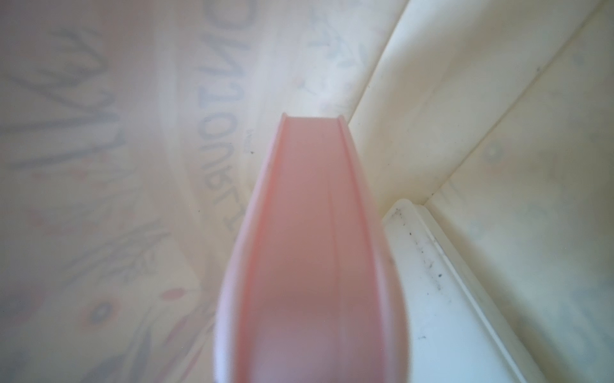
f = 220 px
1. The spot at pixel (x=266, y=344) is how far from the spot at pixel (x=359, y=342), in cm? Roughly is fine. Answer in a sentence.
The distance from the spot at pixel (x=359, y=342) to the spot at pixel (x=266, y=344) is 2 centimeters.
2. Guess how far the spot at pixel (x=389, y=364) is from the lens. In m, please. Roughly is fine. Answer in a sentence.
In this image, the depth of the spot at pixel (x=389, y=364) is roughly 0.05 meters.
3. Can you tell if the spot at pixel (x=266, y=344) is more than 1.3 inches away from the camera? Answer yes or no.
yes
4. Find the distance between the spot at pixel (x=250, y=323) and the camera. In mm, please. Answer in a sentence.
Looking through the camera, the spot at pixel (x=250, y=323) is about 49 millimeters away.
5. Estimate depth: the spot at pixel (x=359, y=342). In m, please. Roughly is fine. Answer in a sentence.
In camera coordinates, the spot at pixel (x=359, y=342) has a depth of 0.05 meters.
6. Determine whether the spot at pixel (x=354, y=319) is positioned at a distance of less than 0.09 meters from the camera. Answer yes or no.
yes
